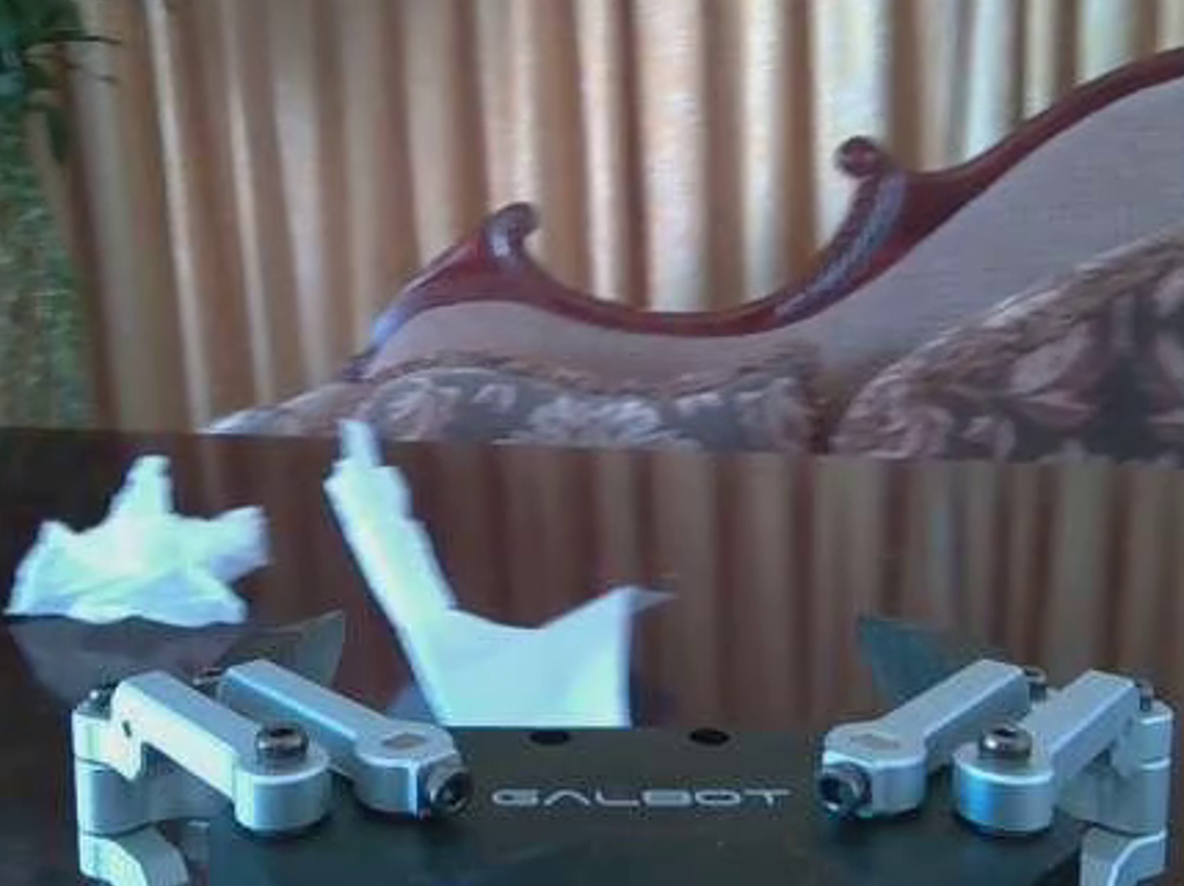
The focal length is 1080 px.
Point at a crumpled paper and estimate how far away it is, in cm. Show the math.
Location: (133, 558)
Opposite edges: (38, 534), (267, 547)
Size in the image = √((267 − 38)² + (547 − 534)²) = 229 px
Actual size ≈ 7.9 cm
Depth = focal length × actual size ÷ size in the image = 1080 × 7.9 ÷ 229 = 37.3 cm
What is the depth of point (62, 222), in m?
2.676
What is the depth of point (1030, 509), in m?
0.452
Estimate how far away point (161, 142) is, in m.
2.602
